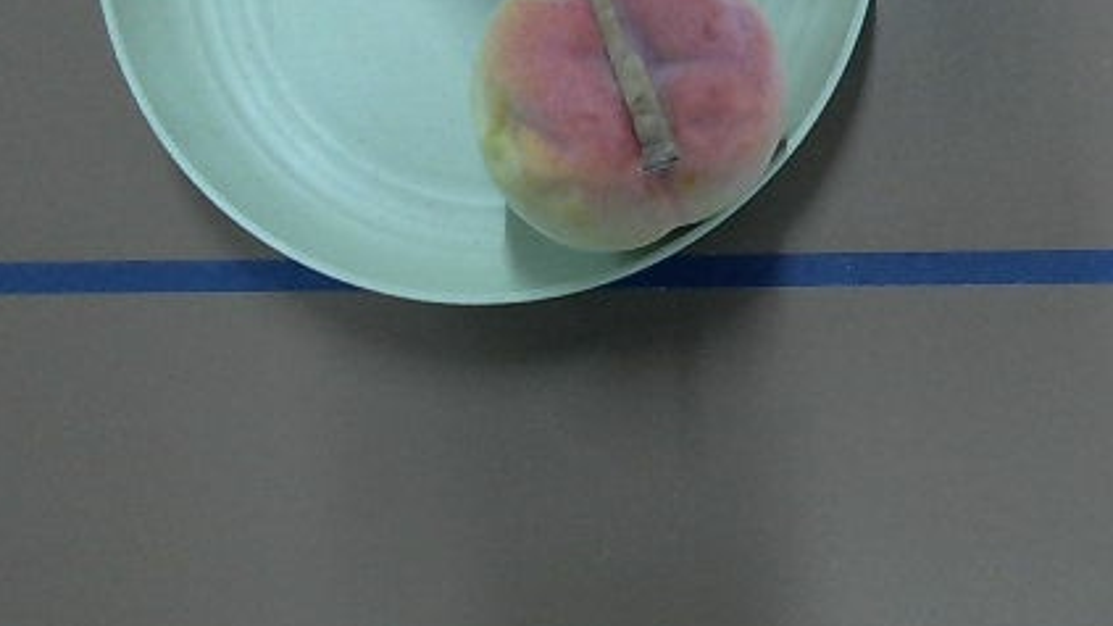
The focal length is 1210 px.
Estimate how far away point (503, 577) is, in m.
0.372
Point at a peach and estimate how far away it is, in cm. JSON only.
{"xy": [627, 80], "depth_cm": 29.5}
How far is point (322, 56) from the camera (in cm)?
37.2
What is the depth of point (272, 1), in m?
0.372
